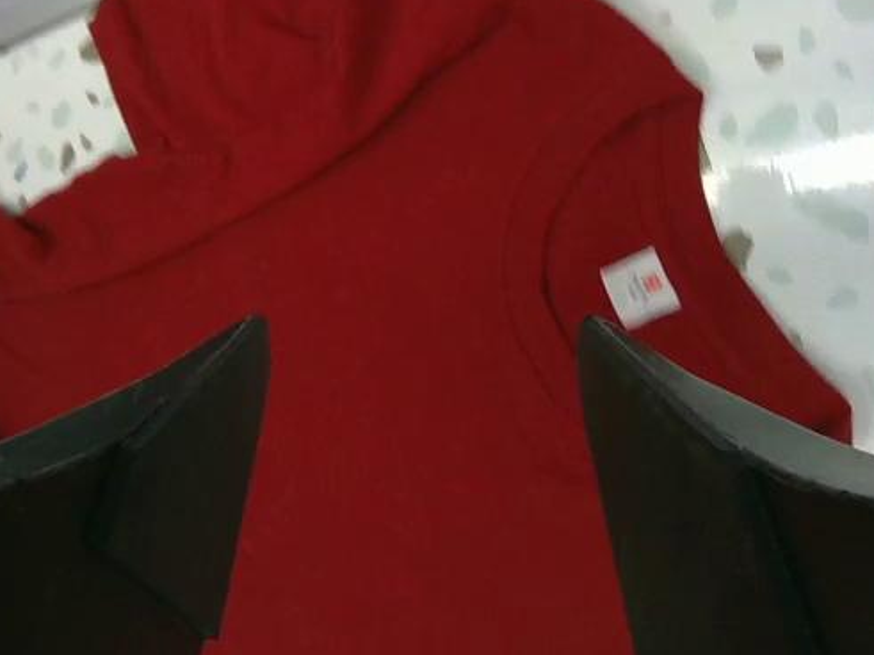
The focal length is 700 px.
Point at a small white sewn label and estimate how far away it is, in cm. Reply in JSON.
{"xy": [636, 282], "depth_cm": 30.5}
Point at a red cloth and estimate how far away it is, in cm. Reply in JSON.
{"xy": [403, 146], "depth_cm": 34.5}
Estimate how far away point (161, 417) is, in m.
0.090
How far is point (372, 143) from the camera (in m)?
0.352
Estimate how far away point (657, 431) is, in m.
0.097
